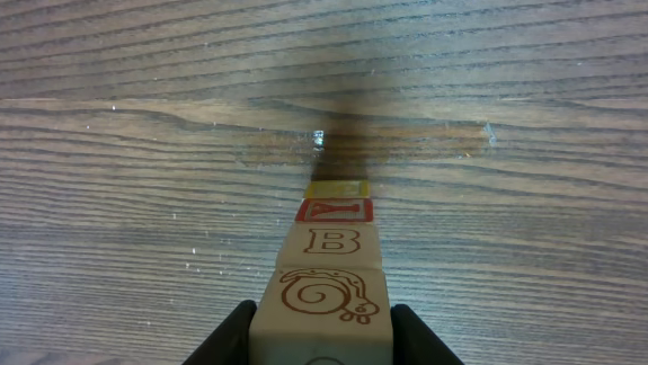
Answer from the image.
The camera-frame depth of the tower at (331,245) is 11.4 centimetres.
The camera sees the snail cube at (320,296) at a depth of 8.6 centimetres.
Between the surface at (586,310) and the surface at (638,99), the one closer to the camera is the surface at (638,99).
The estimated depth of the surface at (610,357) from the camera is 19.6 centimetres.
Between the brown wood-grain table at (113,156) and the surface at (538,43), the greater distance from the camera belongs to the brown wood-grain table at (113,156).
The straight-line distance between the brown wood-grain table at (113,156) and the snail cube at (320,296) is 16.9 centimetres.
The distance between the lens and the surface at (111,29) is 18.5 centimetres.
